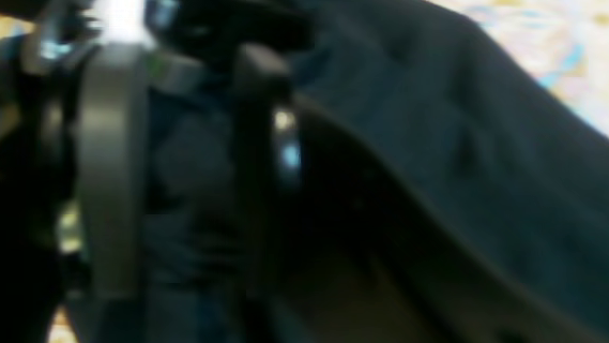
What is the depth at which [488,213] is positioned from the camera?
0.247 meters

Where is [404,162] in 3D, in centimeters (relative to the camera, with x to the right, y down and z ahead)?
(3.8, -0.4, 25.1)

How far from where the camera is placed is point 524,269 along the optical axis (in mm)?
239

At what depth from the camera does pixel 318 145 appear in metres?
0.093

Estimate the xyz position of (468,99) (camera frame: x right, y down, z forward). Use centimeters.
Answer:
(6.7, -3.1, 26.6)

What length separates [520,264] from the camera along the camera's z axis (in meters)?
0.240

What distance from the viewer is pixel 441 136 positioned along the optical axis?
25.7 centimetres

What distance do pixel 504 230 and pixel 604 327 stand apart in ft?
0.141

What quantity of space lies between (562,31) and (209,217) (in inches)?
7.27

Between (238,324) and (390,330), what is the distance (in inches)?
6.11

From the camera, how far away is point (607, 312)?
236mm

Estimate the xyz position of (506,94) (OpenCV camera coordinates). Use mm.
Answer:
(83, -33, 270)

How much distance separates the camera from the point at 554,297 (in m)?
0.235

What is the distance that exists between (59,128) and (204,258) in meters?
0.146

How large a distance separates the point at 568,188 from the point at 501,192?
27 mm

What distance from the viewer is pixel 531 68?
28.5cm

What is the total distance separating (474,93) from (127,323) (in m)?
0.171

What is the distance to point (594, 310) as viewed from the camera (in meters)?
0.235
